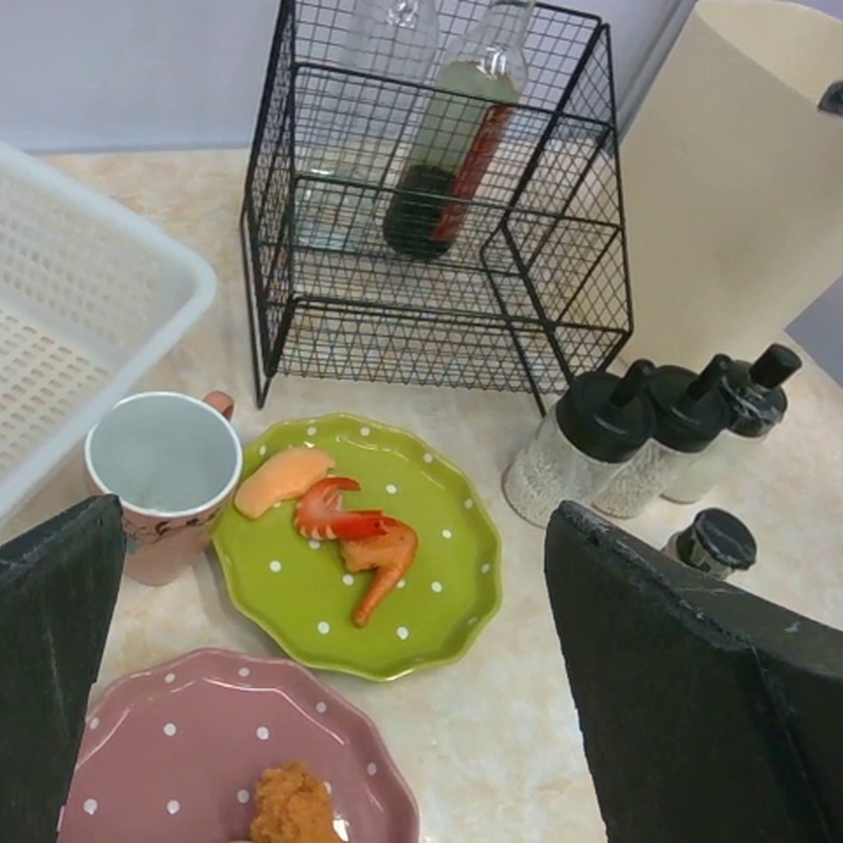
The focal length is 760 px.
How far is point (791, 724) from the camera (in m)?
0.068
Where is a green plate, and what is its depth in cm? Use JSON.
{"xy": [290, 587], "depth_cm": 47.3}
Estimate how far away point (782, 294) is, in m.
0.613
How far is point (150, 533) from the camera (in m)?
0.391
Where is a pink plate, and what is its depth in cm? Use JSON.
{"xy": [223, 715], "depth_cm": 41.3}
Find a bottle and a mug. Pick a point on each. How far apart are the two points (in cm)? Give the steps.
Bottle: at (482, 74), depth ≈ 54.6 cm
Mug: at (162, 448), depth ≈ 44.5 cm
Offset across the image ≈ 33.9 cm
Depth offset = 54.6 - 44.5 = 10.1 cm
Distance = √(offset across the image² + depth offset²) = √(33.9² + 10.1²) = 35.4 cm
